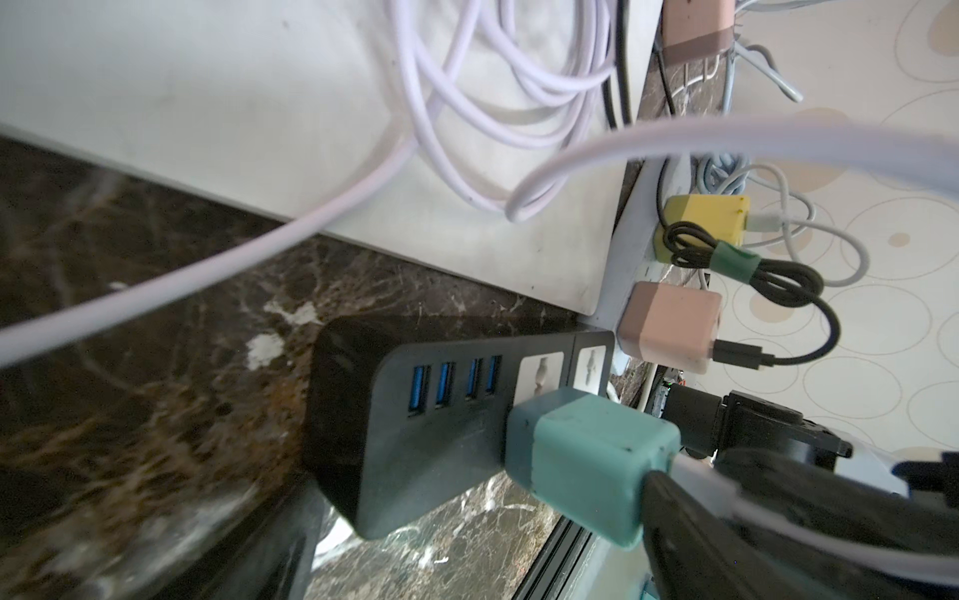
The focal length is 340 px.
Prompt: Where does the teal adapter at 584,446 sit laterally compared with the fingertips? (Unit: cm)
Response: right by 3 centimetres

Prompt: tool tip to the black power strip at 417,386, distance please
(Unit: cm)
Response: approximately 3 centimetres

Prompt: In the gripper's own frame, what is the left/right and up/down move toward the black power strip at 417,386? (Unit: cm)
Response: left by 2 centimetres, up by 3 centimetres

